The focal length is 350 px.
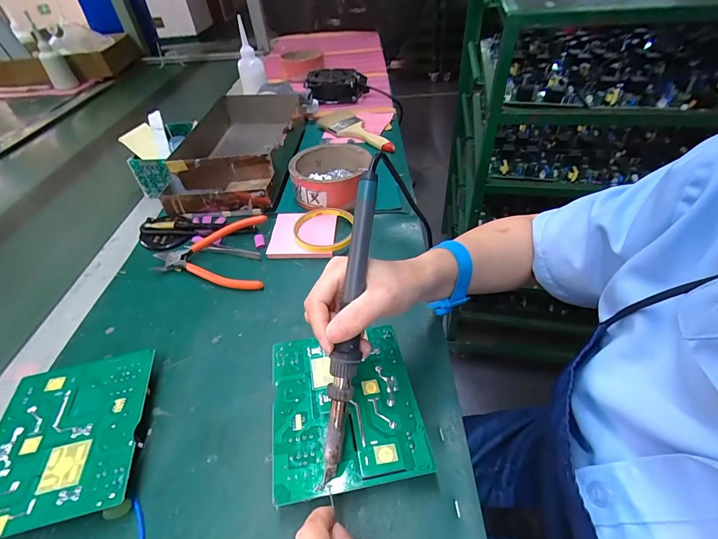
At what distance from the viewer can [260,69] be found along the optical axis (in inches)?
30.86

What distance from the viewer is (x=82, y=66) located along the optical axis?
1.00 meters

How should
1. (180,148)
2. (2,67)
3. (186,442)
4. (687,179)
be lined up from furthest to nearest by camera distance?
(2,67), (180,148), (186,442), (687,179)

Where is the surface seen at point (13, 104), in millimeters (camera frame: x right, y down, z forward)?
(-999, -478, 1019)

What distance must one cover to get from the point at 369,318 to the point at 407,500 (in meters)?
0.14

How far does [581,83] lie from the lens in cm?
66.9

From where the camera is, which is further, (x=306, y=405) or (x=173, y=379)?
(x=173, y=379)

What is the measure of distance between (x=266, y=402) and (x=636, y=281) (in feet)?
0.98

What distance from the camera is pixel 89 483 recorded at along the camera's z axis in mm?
254

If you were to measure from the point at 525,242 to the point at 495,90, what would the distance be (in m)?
0.48

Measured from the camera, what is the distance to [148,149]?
0.55 m

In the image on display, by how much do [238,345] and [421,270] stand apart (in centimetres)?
20.7

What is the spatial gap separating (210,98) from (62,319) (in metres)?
1.15

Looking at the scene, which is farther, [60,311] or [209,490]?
[60,311]

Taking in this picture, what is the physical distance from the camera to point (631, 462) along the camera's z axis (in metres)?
0.20

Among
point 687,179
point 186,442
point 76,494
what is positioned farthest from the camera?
point 186,442

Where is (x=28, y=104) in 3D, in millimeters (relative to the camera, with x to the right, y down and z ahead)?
(-962, -478, 1023)

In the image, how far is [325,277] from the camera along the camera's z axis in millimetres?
248

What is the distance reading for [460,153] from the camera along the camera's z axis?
124.7cm

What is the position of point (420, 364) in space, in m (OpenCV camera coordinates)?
(0.058, 0.090, 0.333)

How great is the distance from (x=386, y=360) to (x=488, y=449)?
0.22 metres

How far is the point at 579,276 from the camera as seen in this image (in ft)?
1.01

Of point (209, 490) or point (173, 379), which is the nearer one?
point (209, 490)
